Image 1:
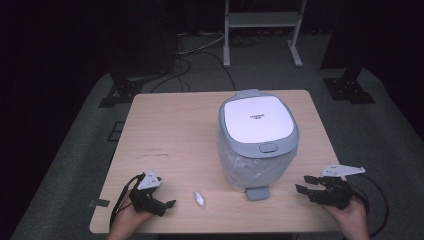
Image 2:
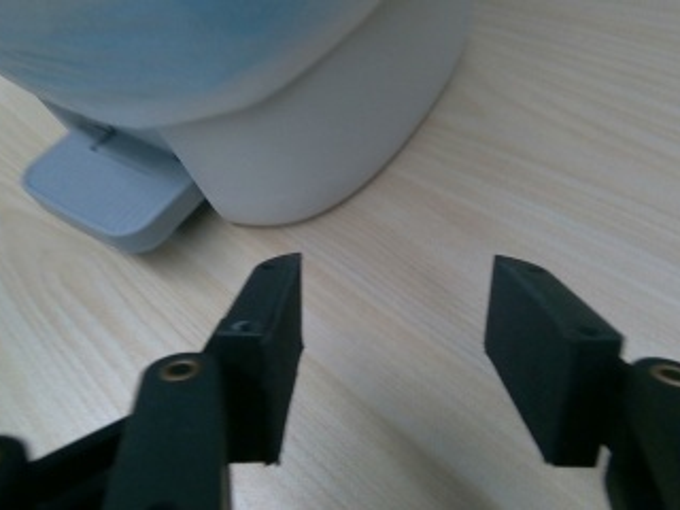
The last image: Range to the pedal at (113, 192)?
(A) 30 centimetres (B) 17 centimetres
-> (B) 17 centimetres
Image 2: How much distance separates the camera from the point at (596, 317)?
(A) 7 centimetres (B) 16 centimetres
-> (A) 7 centimetres
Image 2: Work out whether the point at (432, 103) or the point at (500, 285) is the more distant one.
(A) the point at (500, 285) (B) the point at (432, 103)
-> (B) the point at (432, 103)
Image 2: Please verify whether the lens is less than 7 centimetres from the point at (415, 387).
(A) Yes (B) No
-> (B) No
